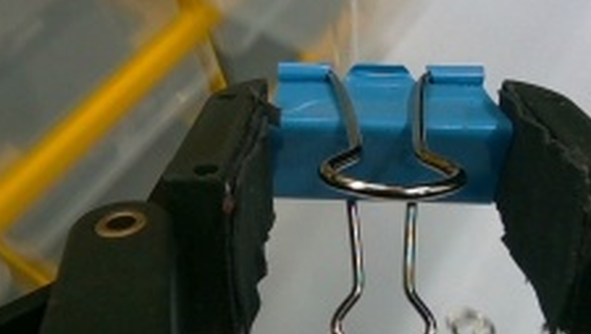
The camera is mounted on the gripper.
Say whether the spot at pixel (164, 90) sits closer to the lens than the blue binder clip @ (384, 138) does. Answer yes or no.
No.

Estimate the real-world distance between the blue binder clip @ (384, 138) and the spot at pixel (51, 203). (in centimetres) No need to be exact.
18

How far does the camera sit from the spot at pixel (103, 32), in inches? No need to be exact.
9

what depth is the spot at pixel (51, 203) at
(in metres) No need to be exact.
0.23

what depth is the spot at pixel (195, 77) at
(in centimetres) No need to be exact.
26

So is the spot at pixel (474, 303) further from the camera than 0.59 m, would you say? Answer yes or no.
No.

